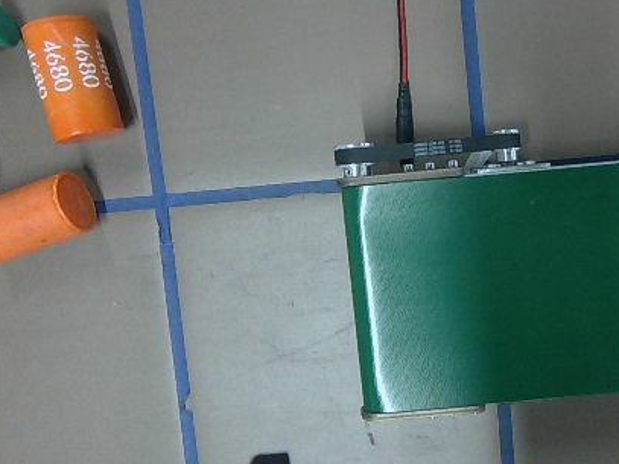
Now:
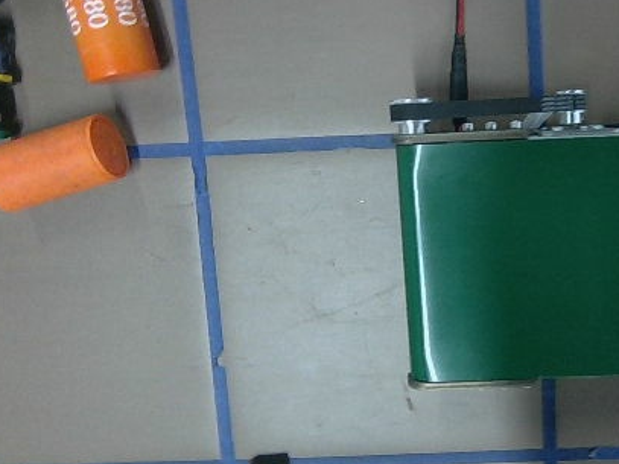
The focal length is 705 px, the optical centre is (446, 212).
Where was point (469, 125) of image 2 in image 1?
[409, 166]
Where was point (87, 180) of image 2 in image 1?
[54, 234]
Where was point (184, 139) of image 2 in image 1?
[148, 192]
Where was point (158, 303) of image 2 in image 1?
[127, 350]
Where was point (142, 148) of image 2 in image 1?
[108, 202]
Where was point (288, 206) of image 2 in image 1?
[248, 251]
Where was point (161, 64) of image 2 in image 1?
[125, 123]
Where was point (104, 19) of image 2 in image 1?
[69, 82]
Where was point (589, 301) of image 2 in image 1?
[531, 328]
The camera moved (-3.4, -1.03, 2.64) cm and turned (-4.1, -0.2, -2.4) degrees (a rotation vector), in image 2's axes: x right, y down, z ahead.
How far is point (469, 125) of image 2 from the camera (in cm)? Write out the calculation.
Same point in image 1: (409, 166)
Lens distortion: small
Without the rotation = (409, 166) rotated by (4.1, 0.2, 2.4) degrees = (414, 114)
Parallax in x = 414 - 469 = -55 px
Pixels from centre = 414 - 446 = -32 px
Depth = (focal length * move right - pixels from centre * move ahead) / parallax = (705 * (-3.4) - (-32) * 2.64) / (-55) = (-2397 - (-84.48)) / (-55) = -2312.52 / (-55) = 42.0 cm
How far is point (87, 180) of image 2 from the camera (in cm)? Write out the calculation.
Same point in image 1: (54, 234)
Lens distortion: small
Without the rotation = (54, 234) rotated by (4.1, 0.2, 2.4) degrees = (57, 167)
Parallax in x = 57 - 87 = -30 px
Pixels from centre = 57 - 446 = -389 px
Depth = (focal length * move right - pixels from centre * move ahead) / parallax = (705 * (-3.4) - (-389) * 2.64) / (-30) = (-2397 - (-1026.96)) / (-30) = -1370.04 / (-30) = 45.7 cm
